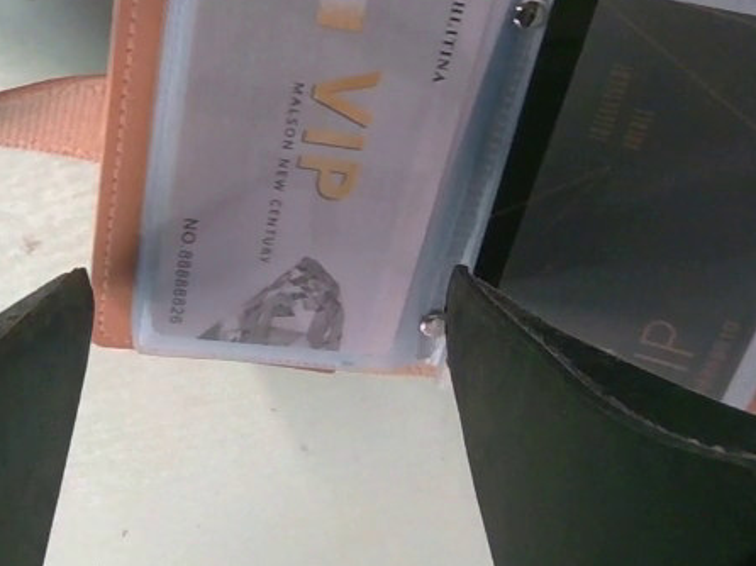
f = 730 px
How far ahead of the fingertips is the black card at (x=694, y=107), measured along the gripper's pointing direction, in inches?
The remaining forward travel before the fingers are even with the black card at (x=694, y=107) is 0.8 in.
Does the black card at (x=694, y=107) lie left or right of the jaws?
From the hand's current position, the black card at (x=694, y=107) is to the right.
